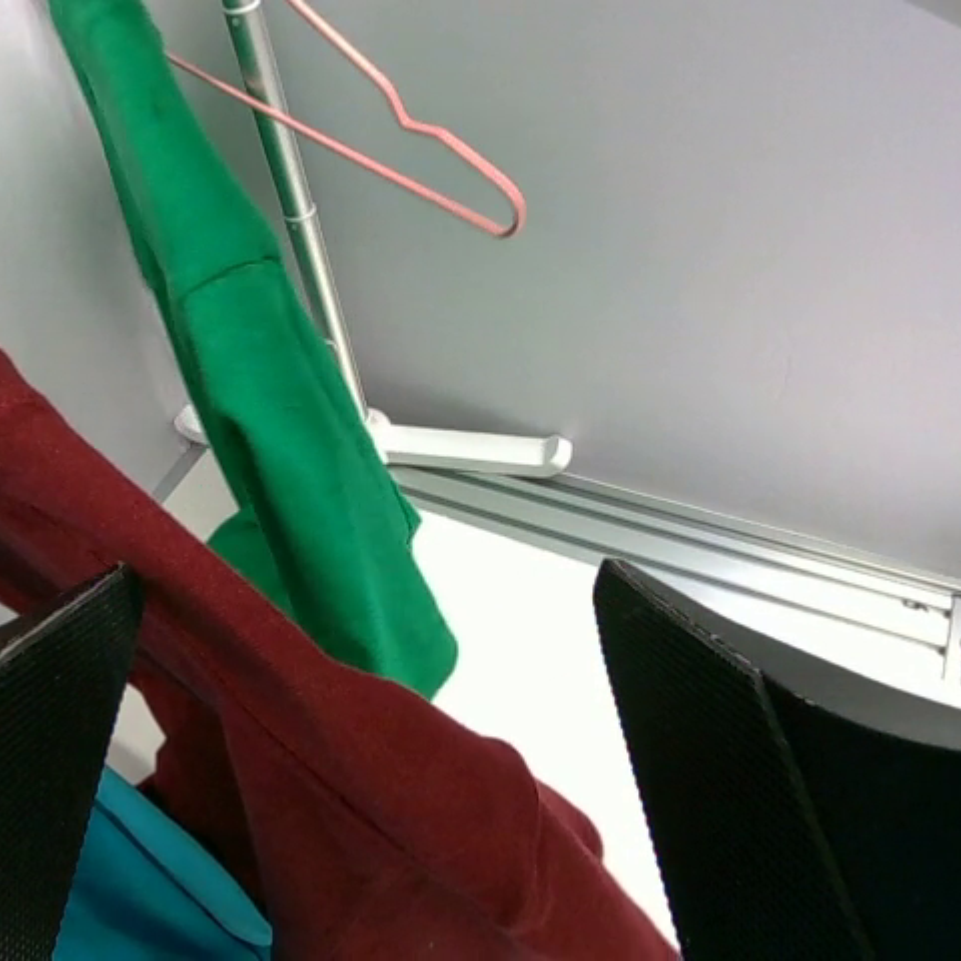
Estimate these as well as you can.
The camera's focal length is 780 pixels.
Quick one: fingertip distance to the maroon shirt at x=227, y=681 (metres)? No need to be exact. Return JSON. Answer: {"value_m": 0.03}
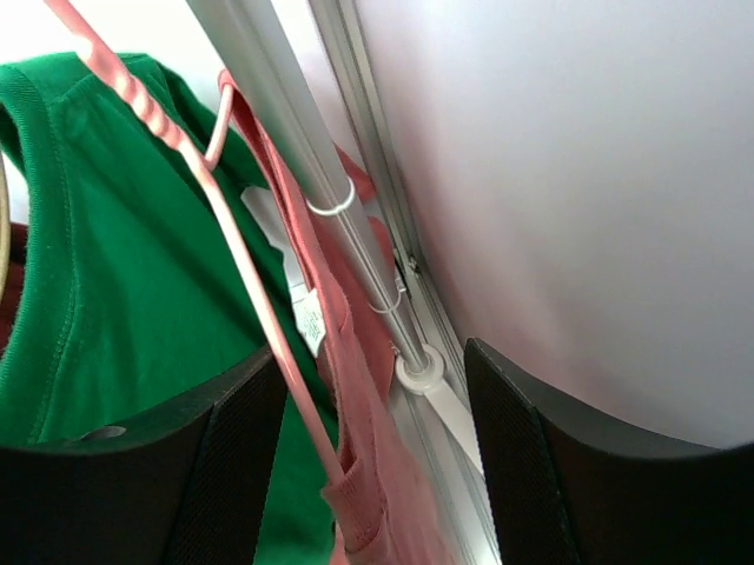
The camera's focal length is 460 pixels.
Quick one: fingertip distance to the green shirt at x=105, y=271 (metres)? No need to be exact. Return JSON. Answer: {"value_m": 0.11}
